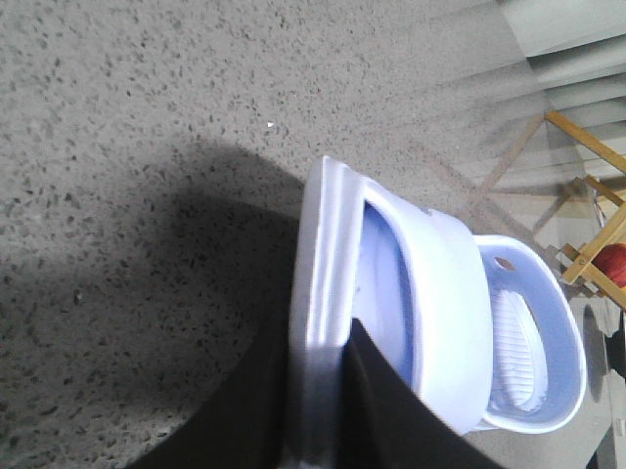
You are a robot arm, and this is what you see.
### how far away is point (68, 263) from point (391, 291)
(in centimetres) Number only.
10.1

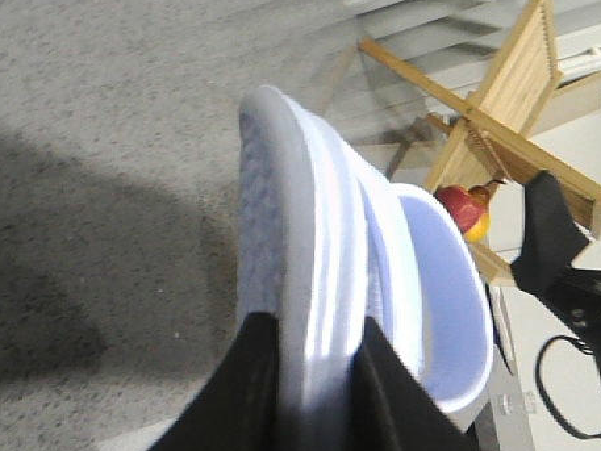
### how far away is point (75, 391) from point (305, 125)
(in centimetres) Number only.
21.8

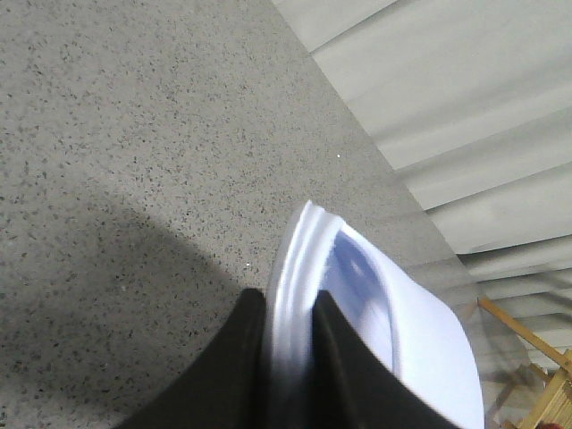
### how far away is point (490, 19) from point (190, 148)
(in centimetres) Number only.
37.3

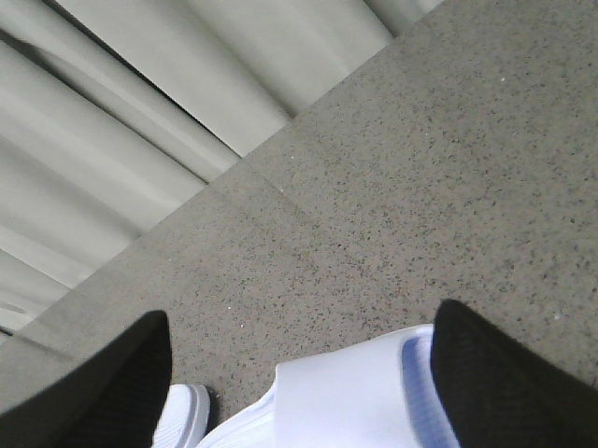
### how far away is point (328, 36) from point (145, 230)
(in centimetres) Number only.
44.4

